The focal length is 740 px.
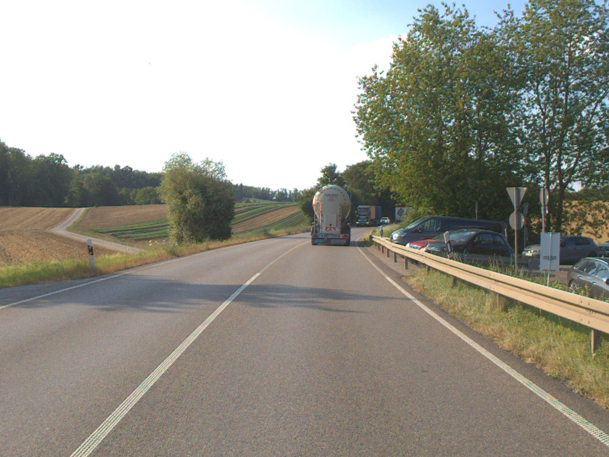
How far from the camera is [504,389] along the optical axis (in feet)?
22.7

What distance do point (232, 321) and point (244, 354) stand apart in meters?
2.79

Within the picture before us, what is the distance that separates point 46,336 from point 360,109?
121ft

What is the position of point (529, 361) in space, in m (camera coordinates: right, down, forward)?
(2.55, 1.44, 8.40)

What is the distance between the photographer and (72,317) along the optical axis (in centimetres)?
1169

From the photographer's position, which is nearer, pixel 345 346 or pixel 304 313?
pixel 345 346

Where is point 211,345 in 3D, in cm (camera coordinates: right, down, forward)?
(-115, 137, 912)

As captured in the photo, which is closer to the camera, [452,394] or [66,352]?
[452,394]

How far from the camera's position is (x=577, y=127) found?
39242mm

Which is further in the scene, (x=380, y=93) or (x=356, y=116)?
(x=356, y=116)

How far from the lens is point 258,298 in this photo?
14.5m

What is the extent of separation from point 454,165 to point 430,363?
3636 centimetres

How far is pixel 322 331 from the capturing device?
1030 cm

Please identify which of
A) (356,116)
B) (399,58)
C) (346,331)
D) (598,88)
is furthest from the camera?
(356,116)

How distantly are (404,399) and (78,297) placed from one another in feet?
32.8

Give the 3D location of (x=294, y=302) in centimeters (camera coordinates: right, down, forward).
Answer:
(-19, 134, 1408)

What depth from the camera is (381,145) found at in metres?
43.5

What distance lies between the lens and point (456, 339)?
9927 millimetres

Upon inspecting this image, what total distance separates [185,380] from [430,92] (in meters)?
34.6

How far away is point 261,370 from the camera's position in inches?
300

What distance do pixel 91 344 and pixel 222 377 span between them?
8.53 ft

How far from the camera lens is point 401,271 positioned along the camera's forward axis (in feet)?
78.2

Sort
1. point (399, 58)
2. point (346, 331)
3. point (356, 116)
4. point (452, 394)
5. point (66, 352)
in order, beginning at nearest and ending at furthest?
point (452, 394)
point (66, 352)
point (346, 331)
point (399, 58)
point (356, 116)
